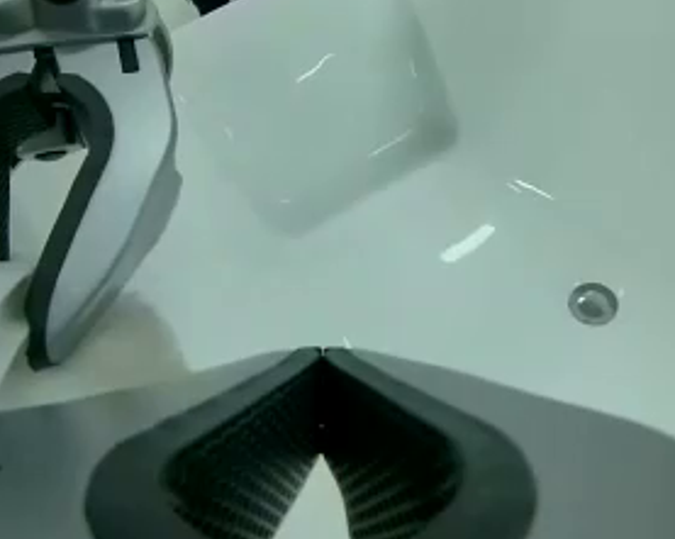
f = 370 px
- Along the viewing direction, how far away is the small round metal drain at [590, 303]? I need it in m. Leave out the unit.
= 0.457
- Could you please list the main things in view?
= Gripper jaws, white glossy basin, round drain
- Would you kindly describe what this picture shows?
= A gripper with dark ribbed pads points down at a glossy white basin with a round drain on the right, and part of another gripper-like device is at the left.
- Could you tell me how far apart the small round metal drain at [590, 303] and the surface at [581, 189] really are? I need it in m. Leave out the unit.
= 0.168
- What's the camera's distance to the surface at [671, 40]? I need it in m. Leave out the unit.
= 0.260
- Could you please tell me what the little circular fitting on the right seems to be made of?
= Shiny metal
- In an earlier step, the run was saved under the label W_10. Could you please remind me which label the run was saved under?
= W_10
